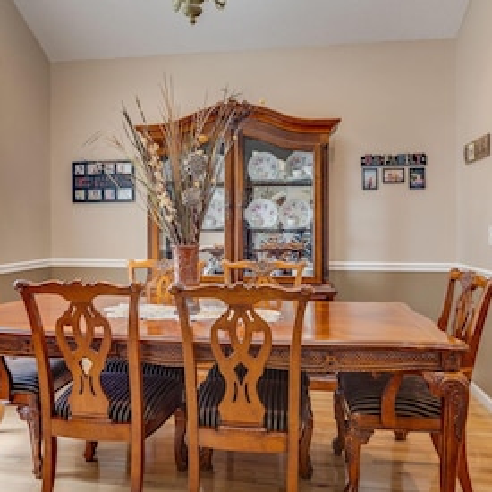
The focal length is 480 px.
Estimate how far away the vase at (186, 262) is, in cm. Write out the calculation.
Endpoints: (186, 244), (188, 286)
Physical size ≈ 19.5 cm
Apparent size = √((188 - 186)² + (286 - 244)²) = 42 px
Distance = focal length · physical size / apparent size = 480 · 19.5 / 42 = 222.9 cm
